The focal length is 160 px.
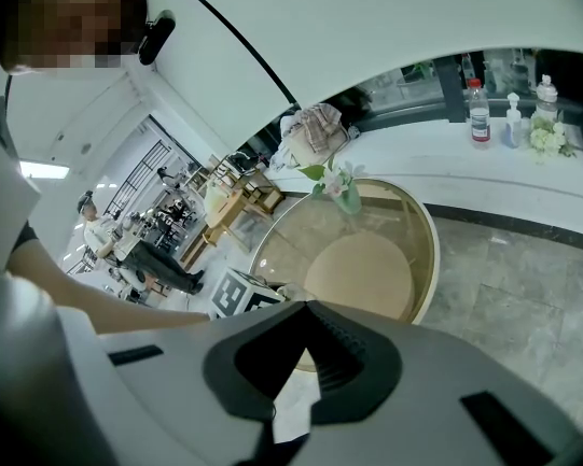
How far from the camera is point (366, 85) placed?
0.64m

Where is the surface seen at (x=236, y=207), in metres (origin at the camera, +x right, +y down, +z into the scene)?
(-0.535, -0.247, 1.540)

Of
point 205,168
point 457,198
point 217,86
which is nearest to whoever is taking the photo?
point 457,198

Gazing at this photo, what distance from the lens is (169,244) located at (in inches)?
164.80

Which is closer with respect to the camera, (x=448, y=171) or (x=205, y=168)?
(x=448, y=171)

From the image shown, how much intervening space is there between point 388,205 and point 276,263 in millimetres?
498

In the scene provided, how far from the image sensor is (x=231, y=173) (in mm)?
1555

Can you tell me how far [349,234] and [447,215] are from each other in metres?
0.51

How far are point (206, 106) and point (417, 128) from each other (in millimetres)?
2195

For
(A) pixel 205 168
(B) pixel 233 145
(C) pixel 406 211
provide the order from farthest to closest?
(A) pixel 205 168
(B) pixel 233 145
(C) pixel 406 211

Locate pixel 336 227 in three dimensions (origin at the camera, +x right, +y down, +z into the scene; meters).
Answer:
(0.208, -0.024, 0.729)

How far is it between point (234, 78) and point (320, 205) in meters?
1.24

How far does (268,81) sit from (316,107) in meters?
0.40

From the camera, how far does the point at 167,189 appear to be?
399.1 cm

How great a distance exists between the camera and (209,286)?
1.98 meters

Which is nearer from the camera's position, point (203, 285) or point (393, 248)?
point (393, 248)

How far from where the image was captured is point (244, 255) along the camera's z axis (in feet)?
5.90

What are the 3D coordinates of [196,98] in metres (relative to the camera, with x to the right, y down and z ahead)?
(-1.219, -1.637, 1.509)

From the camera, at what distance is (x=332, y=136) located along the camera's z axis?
2.706 feet

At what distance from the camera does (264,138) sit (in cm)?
163.3

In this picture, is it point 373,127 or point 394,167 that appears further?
point 373,127

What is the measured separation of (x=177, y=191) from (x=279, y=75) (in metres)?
4.45

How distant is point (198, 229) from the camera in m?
3.29
